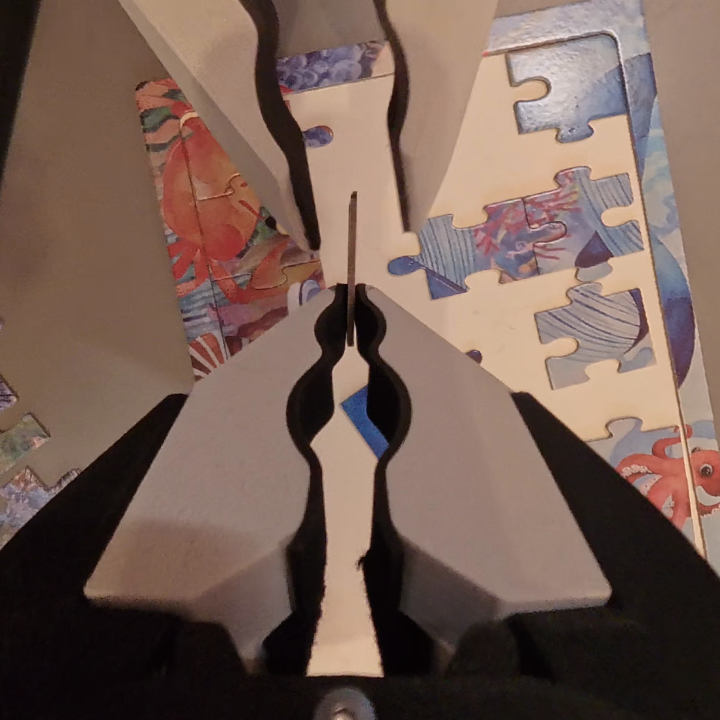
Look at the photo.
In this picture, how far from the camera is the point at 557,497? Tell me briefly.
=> Maybe 7.7 cm.
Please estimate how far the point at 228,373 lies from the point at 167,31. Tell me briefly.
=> Around 6.2 cm, point to point.
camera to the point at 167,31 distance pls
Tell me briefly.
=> About 9.5 cm from the camera.
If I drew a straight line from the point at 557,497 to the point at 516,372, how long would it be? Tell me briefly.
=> Roughly 16.7 cm.
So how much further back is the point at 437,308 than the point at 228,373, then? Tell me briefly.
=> The point at 437,308 is farther by 13.6 cm.
